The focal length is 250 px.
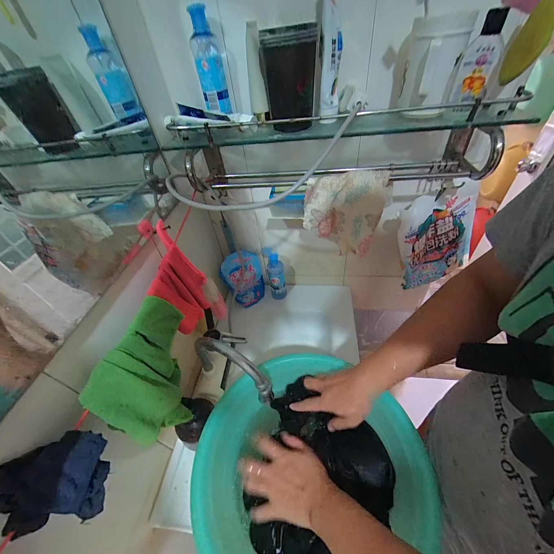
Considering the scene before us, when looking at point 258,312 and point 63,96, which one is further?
point 258,312

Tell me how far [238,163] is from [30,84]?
1.250ft

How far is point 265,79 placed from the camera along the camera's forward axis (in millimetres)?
439

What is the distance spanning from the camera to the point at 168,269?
1.347 feet

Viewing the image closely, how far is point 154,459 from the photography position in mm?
472

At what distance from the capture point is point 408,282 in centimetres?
66.2

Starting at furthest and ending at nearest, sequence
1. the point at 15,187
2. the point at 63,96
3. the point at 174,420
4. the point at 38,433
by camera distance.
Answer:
the point at 15,187
the point at 63,96
the point at 174,420
the point at 38,433

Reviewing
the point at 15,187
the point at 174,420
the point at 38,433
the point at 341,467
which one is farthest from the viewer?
the point at 15,187

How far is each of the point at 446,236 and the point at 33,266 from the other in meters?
1.906

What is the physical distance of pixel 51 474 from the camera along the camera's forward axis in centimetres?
22.9

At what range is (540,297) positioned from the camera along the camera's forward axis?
22.0 centimetres

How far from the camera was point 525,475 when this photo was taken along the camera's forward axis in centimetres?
21.2

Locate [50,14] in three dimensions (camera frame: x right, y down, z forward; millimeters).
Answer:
(-402, -466, 440)

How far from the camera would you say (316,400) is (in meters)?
0.446

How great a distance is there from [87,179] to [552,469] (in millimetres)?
967

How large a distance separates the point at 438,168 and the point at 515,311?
36.5 cm

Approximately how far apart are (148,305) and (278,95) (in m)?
0.470

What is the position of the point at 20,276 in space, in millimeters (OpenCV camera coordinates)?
(-1372, -3, 1327)

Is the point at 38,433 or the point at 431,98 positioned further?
the point at 431,98

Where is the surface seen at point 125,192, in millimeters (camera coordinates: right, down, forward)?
(-369, -206, 605)

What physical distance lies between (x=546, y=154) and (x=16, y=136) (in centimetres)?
178.3

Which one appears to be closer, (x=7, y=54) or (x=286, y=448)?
(x=286, y=448)

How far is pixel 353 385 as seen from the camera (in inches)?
15.78
